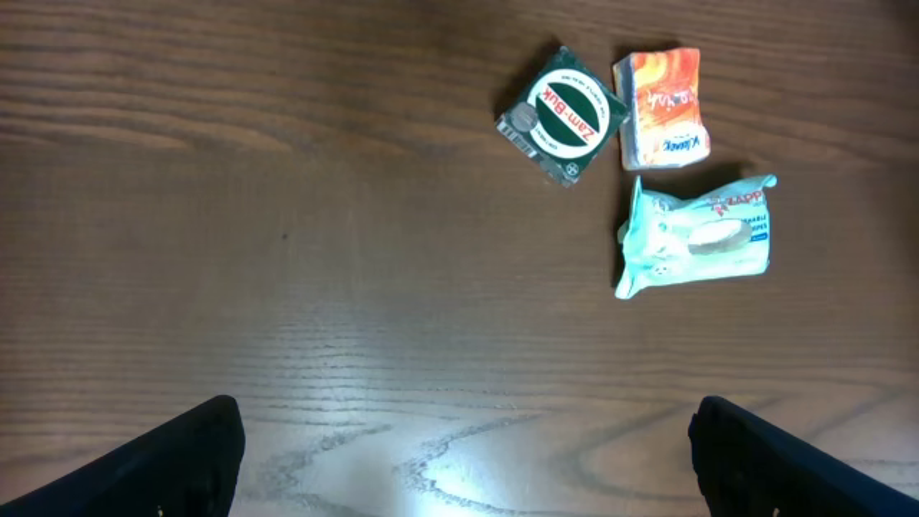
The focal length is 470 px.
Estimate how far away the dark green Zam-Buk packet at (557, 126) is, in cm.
30.0
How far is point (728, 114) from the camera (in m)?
0.34
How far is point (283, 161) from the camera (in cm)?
29.5
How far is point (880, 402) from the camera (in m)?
0.38
